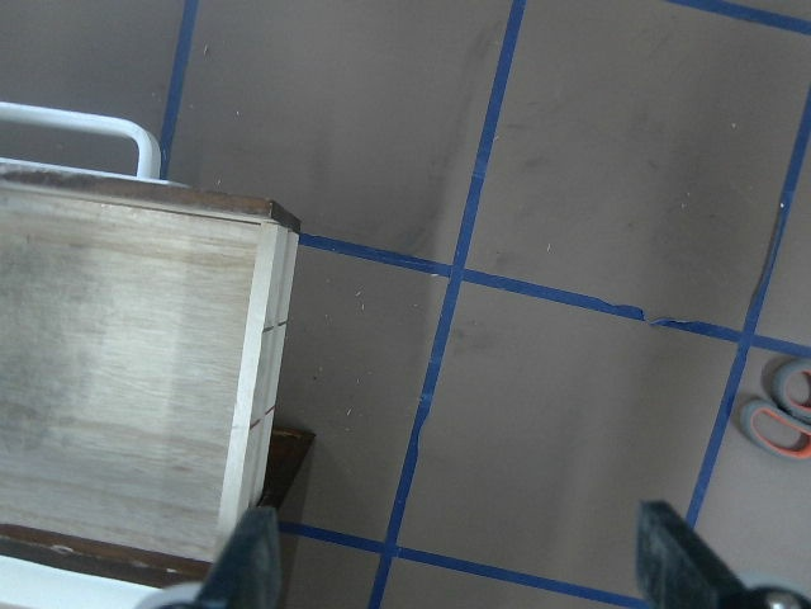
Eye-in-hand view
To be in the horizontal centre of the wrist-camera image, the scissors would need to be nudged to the left.
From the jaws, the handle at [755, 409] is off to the right as seen in the photo.
